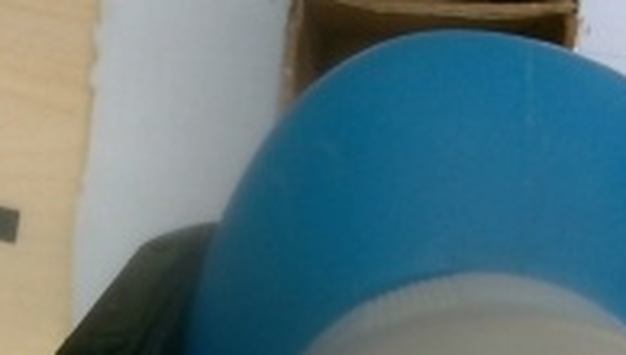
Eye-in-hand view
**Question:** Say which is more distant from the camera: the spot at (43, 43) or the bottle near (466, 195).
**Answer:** the spot at (43, 43)

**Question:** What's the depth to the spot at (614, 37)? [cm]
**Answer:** 40.0 centimeters

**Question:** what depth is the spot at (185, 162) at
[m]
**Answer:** 0.426 meters

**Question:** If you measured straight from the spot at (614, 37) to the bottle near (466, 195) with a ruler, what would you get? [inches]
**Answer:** 14.7 inches

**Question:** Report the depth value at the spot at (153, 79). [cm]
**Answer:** 42.5 centimeters

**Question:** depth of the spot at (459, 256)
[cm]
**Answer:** 6.8 centimeters

